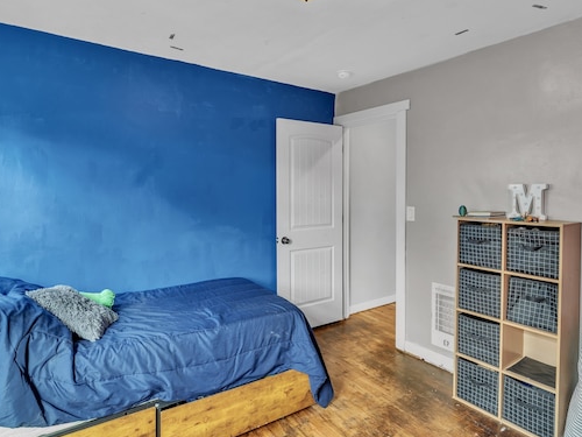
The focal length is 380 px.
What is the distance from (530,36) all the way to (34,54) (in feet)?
10.2

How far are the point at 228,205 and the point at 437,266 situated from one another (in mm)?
1776

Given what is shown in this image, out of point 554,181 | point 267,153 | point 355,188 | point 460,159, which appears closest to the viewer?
point 554,181

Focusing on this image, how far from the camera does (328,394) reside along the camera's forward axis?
240 cm

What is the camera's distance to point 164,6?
2.03 m

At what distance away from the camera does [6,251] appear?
7.82 ft

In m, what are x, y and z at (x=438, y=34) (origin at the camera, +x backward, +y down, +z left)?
(-2.31, -1.16, -0.93)

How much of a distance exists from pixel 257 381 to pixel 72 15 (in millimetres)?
2352

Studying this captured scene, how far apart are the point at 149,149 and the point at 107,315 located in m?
1.24

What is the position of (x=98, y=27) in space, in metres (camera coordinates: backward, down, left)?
(-2.33, -1.17, 1.17)

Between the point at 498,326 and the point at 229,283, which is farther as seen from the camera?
the point at 229,283

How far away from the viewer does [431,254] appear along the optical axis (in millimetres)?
2953

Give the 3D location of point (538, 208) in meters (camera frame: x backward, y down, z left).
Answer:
(-2.24, -0.06, -1.52)

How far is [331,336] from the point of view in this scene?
3.57 metres

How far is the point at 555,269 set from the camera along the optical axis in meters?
1.96

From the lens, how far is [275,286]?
3.50 metres

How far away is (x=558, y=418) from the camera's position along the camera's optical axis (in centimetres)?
196

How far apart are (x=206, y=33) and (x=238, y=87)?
84 centimetres

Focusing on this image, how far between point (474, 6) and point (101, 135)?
247 cm

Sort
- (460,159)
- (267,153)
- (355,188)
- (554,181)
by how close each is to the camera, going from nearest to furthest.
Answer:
(554,181)
(460,159)
(267,153)
(355,188)

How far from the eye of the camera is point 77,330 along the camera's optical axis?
1.98 meters

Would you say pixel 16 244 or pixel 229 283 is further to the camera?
pixel 229 283

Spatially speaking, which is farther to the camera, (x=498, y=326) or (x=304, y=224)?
(x=304, y=224)
